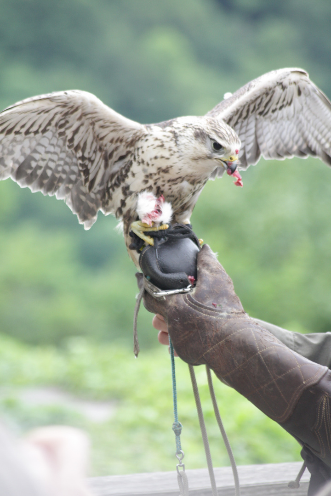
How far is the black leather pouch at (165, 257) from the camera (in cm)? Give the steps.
Edge pixels: (131, 246), (200, 246)
Actual span ≈ 10.1 cm
Span in pixels = 200 − 131 = 69 px
Focal length ≈ 4890 px
Distance from the camera = focal length × actual span / span in pixels = 4890 × 10.1 / 69 = 715.8 cm
